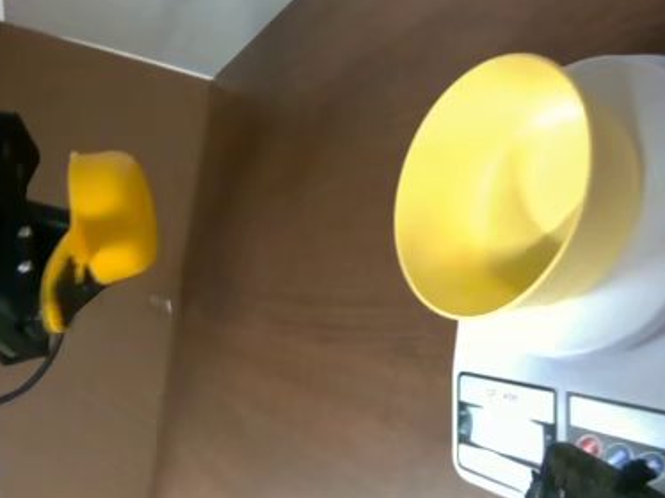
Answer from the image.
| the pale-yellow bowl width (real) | 115 mm |
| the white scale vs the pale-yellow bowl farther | the pale-yellow bowl |
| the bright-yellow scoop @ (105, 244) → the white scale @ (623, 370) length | 237 mm |
